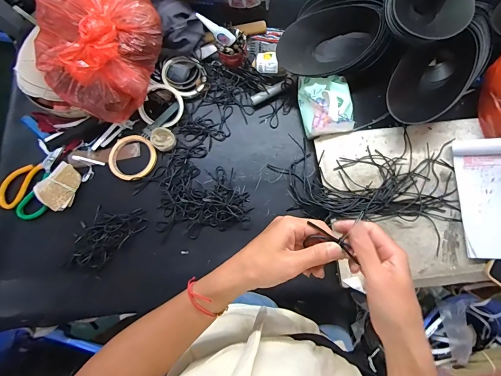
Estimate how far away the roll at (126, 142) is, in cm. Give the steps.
Opposite edges: (108, 158), (157, 158)
Physical size ≈ 10.3 cm
Apparent size = 157 - 108 = 49 px
Focal length ≈ 310 px
Distance from the camera = focal length · physical size / apparent size = 310 · 10.3 / 49 = 65.2 cm
